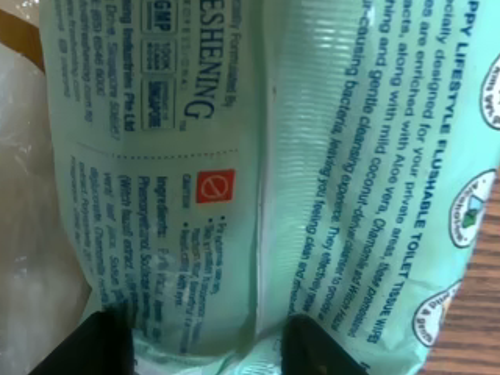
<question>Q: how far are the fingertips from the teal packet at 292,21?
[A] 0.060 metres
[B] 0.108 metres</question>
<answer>[A] 0.060 metres</answer>
